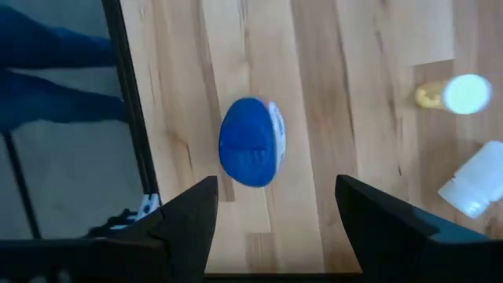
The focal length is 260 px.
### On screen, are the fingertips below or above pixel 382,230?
above

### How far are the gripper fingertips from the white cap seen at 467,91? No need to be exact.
15 centimetres

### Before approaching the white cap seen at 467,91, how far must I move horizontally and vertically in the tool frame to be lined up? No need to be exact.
right 13 centimetres and up 3 centimetres

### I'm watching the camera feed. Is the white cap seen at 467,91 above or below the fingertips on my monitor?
above

